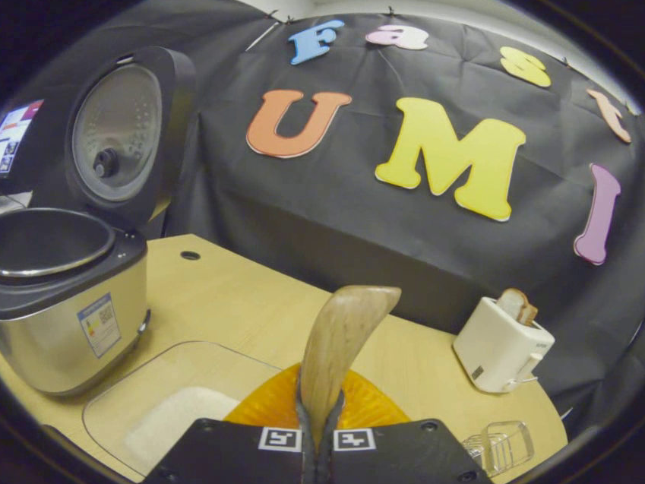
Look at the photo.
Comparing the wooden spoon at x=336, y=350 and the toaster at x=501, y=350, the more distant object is the toaster.
